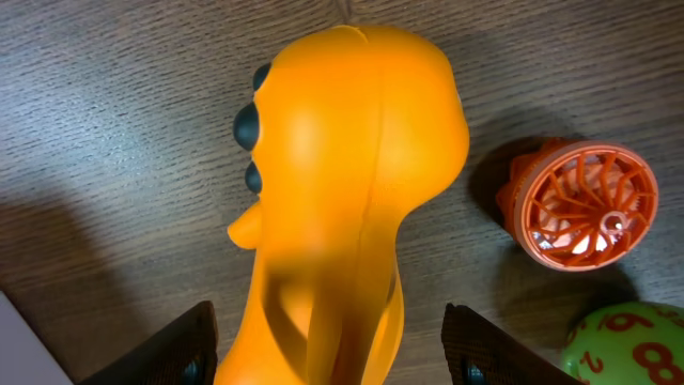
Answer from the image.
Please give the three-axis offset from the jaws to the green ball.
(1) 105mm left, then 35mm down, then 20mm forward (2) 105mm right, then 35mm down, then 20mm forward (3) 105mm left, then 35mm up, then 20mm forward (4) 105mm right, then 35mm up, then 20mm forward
2
